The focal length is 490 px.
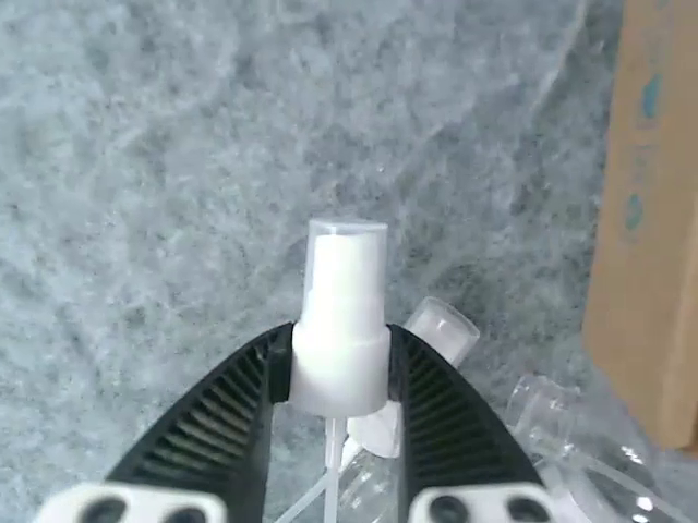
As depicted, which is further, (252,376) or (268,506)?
(268,506)

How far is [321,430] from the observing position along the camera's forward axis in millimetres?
156

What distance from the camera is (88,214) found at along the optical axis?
15.2 centimetres

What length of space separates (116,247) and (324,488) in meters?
0.101

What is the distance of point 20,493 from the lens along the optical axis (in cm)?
18.4

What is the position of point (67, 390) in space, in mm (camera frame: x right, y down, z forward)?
(-100, 44, 169)

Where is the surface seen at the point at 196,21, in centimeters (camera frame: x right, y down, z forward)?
(-4.3, -6.5, 13.3)

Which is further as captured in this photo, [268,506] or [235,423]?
[268,506]

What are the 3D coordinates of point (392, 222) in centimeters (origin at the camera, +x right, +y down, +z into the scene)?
(0.9, -1.1, 13.7)

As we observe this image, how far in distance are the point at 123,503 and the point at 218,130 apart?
9.8 cm

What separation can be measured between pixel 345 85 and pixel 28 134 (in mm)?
98

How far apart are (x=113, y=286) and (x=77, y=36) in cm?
7.4

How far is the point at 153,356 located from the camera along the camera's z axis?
0.160 m

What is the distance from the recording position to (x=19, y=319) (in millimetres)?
166

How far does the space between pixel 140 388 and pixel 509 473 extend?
0.126 m

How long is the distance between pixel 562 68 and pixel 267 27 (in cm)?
7.6

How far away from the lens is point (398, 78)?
0.129 metres

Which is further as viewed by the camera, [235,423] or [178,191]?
[178,191]

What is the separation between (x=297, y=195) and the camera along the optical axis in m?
0.139

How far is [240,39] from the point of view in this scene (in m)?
0.132

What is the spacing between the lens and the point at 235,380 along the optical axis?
10.7 centimetres
